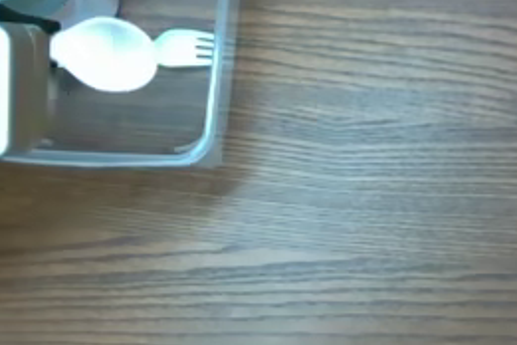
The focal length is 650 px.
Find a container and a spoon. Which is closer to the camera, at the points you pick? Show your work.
Container: at (157, 125), depth ≈ 44.4 cm
Spoon: at (105, 48), depth ≈ 30.4 cm
Compare the depths: 30.4 < 44.4
Closer to the camera: spoon
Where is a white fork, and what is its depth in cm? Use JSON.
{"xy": [185, 46], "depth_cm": 42.5}
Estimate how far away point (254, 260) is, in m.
0.427
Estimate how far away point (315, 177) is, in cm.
42.2
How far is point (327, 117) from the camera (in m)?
0.423
